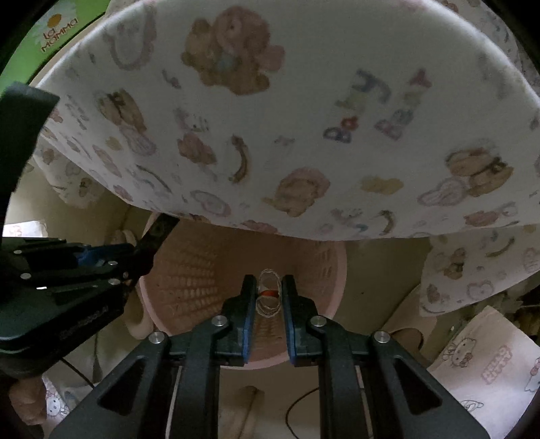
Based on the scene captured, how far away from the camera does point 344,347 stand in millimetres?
60

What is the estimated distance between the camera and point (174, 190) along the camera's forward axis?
15.1 cm

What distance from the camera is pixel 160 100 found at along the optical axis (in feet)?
0.216

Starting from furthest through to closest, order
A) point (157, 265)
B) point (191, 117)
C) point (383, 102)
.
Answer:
point (157, 265), point (191, 117), point (383, 102)

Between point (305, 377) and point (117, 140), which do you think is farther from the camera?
point (305, 377)

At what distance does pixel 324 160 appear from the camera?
3.08 inches

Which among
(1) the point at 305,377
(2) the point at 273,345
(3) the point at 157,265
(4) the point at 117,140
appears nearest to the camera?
(4) the point at 117,140

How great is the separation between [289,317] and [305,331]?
12 millimetres

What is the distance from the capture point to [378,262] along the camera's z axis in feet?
1.306

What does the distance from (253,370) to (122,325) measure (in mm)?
356

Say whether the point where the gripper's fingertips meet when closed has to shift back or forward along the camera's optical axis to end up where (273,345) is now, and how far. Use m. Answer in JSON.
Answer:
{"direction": "forward", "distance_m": 0.082}

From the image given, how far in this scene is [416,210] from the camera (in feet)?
0.292

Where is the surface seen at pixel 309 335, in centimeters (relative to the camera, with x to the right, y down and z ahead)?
(1.5, 4.2, 7.3)

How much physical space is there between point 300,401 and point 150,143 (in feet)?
1.694

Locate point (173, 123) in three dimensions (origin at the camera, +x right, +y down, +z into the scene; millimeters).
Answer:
(-44, -47, 79)

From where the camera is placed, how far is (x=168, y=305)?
0.229m

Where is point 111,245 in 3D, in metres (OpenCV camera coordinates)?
(-0.129, 0.015, 0.132)

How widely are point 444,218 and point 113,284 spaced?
183 millimetres

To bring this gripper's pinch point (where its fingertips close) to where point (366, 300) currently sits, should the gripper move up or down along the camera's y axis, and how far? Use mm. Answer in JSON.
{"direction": "down", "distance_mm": 116}

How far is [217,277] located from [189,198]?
27.3 cm

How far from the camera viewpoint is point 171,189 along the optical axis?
0.494 feet

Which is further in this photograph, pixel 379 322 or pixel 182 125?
pixel 379 322

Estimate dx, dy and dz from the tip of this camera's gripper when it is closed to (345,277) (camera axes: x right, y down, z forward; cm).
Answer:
(7.7, 1.5, 7.1)

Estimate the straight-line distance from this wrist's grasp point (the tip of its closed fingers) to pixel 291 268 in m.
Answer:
0.280

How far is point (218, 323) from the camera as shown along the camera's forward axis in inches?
2.94

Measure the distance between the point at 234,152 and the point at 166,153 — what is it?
4.7 cm
